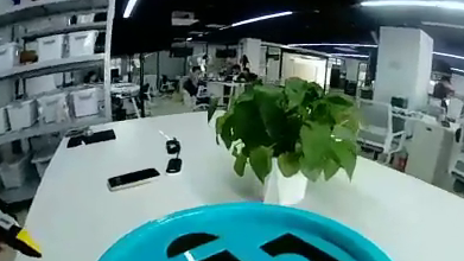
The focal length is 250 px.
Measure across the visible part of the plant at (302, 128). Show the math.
Physical span ≈ 32.7 cm
Opposite edges: (216, 132), (357, 127)
Span in the image = sqrt((357 - 216)^2 + (132 - 127)^2) = 141 px
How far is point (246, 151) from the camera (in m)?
0.594
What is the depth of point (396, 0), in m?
2.933
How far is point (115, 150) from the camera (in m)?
0.923
